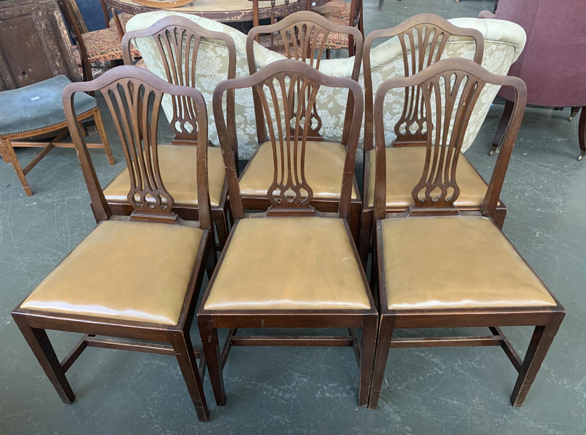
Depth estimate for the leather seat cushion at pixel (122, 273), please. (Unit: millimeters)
1375 millimeters
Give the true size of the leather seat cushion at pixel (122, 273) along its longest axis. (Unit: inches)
20.5 inches
